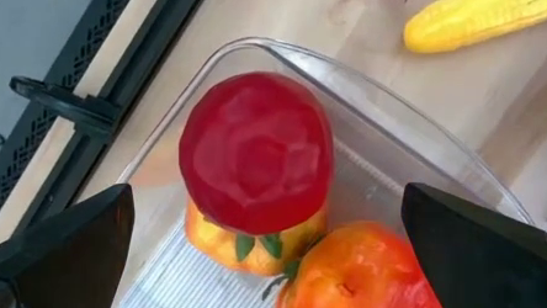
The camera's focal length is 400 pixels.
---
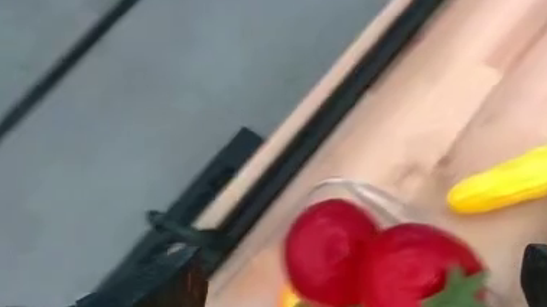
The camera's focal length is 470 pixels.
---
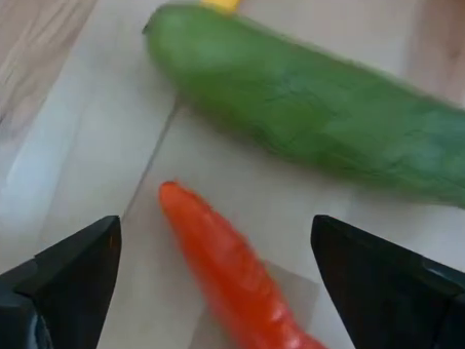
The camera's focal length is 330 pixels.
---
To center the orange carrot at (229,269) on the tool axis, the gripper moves 0.5 cm to the right and 1.3 cm down.
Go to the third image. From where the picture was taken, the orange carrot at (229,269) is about 11.3 cm away.
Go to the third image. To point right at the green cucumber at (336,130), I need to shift 4.0 cm to the right and 3.1 cm up.
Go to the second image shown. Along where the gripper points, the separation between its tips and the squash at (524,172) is 24.7 cm.
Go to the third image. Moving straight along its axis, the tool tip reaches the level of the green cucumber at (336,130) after 1.3 cm.
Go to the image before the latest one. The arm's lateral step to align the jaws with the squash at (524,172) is 14.5 cm to the right.
